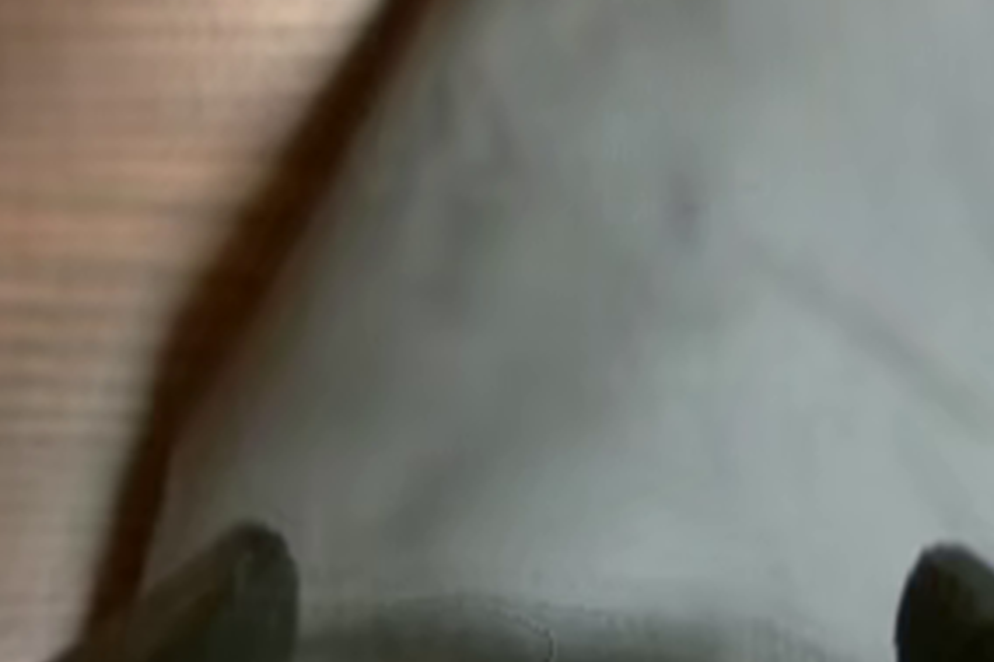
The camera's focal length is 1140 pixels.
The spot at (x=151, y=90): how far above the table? 0 mm
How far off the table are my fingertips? 90 mm
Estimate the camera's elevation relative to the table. 166 mm
